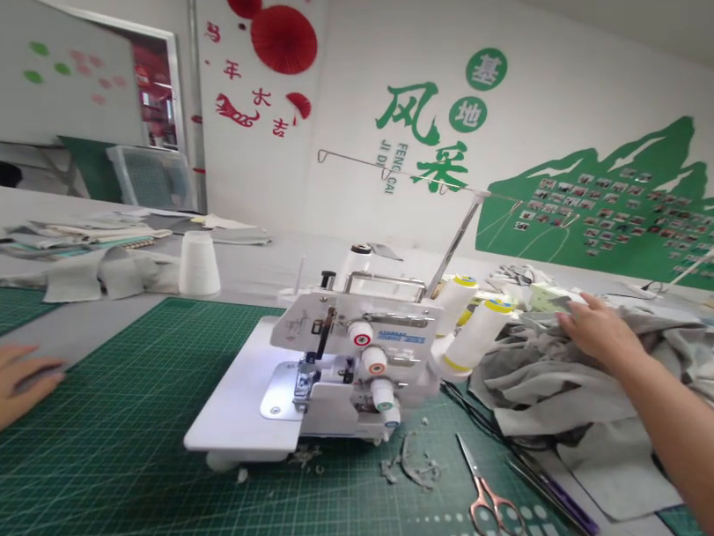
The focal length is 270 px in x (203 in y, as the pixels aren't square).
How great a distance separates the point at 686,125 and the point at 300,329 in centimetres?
472.2

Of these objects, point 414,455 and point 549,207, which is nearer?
point 414,455

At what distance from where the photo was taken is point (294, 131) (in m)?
2.51

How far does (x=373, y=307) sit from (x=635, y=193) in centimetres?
475.3

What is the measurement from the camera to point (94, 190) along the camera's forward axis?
233.4 centimetres

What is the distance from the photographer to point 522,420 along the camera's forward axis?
353 mm

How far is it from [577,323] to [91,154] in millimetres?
2982

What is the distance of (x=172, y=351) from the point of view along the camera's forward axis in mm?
452

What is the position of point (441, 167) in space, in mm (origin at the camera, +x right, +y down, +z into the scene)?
(880, -1352, 2821)

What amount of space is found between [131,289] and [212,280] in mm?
154

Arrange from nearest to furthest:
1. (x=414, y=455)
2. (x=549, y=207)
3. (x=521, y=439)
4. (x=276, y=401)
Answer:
1. (x=276, y=401)
2. (x=414, y=455)
3. (x=521, y=439)
4. (x=549, y=207)

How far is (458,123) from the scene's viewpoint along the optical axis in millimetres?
2605

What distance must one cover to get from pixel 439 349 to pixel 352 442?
0.628 ft

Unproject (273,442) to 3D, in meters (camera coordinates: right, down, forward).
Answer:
(-0.071, 0.196, 0.227)

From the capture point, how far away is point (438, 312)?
10.66 inches

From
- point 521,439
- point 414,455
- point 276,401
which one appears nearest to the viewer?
point 276,401

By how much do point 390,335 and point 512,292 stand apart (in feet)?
2.54

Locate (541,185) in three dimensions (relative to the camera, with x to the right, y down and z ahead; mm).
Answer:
(2091, -1216, 2957)

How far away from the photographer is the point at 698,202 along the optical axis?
10.941 ft

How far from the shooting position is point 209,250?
0.58 meters

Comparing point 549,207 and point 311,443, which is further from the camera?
point 549,207

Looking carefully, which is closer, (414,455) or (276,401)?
(276,401)

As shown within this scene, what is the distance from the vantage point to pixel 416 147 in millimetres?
2738
